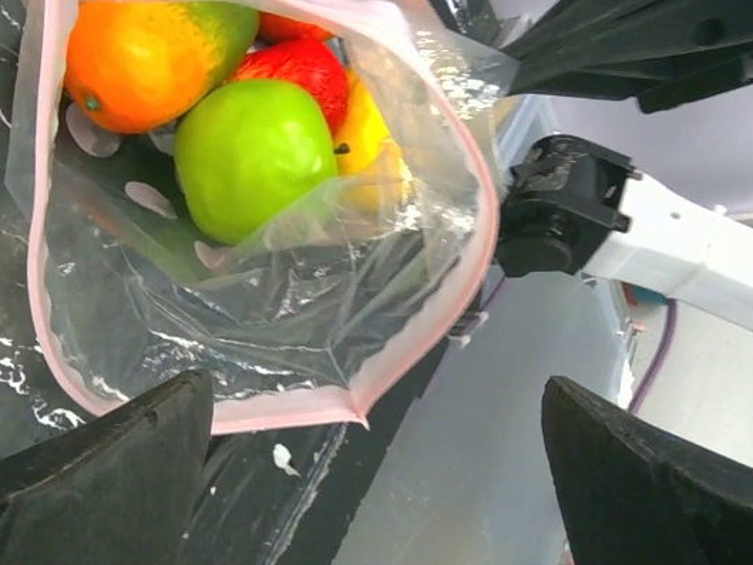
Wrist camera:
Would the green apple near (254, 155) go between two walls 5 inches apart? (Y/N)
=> Y
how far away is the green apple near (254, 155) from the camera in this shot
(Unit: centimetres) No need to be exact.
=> around 26 centimetres
